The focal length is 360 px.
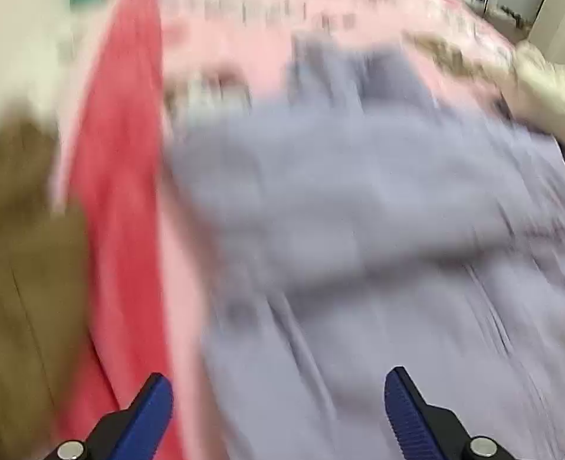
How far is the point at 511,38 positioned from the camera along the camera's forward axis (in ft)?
5.01

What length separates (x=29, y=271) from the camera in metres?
0.22

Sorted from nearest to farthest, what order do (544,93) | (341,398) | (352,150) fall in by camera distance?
(341,398), (352,150), (544,93)

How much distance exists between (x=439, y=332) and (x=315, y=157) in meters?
0.18

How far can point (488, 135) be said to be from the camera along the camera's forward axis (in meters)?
0.38

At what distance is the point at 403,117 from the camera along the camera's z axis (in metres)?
0.37

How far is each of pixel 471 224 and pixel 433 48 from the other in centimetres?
61.4

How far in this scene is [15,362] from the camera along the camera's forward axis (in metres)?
0.18

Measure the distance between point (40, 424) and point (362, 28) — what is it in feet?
2.98

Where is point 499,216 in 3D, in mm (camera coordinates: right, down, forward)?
(231, -23, 339)

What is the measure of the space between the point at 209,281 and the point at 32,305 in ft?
0.51

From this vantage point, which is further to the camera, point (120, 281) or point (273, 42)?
point (273, 42)

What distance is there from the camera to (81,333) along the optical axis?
0.23 meters

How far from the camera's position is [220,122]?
13.89 inches

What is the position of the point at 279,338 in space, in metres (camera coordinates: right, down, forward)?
(-0.002, 0.076, 0.248)

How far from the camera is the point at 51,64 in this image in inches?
27.27

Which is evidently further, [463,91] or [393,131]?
[463,91]

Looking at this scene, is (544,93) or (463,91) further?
(463,91)

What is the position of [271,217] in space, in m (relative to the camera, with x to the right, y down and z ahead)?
(-0.008, -0.010, 0.283)

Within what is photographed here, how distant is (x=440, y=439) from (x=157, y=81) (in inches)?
23.06

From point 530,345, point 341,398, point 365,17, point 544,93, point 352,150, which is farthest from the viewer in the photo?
point 365,17

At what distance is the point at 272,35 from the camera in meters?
0.67

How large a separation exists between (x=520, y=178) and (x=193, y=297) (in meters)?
0.38
